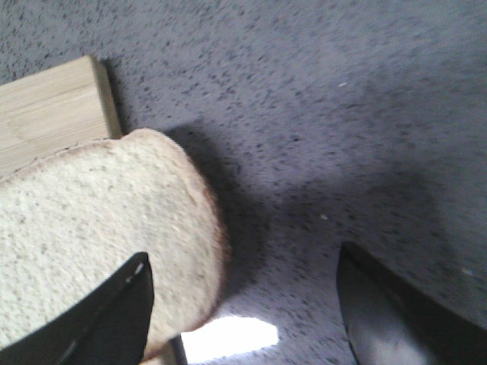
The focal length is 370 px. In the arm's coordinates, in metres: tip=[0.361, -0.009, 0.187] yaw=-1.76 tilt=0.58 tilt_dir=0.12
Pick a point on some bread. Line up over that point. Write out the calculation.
Bread: pixel (103, 201)
Spot straight below the gripper: (281, 263)
Error right in the picture ≈ -0.080 m
Error up in the picture ≈ 0.033 m
Picture right, in the arm's axes = (cos(yaw), sin(yaw)) = (cos(-1.76), sin(-1.76)) = (-0.188, -0.982)
Picture up, in the arm's axes = (-sin(yaw), cos(yaw)) = (0.982, -0.188)
Move = error right × picture right + error up × picture up = -0.080 × (-0.188, -0.982) + 0.033 × (0.982, -0.188) = (0.047, 0.072) m
Target = tip + move = (0.361, -0.009) + (0.047, 0.072) = (0.408, 0.063) m
Length of the move = √(0.047² + 0.072²) = 0.086 m
Lined up already (within 0.02 m)? 0.086 ≥ 0.02, so no
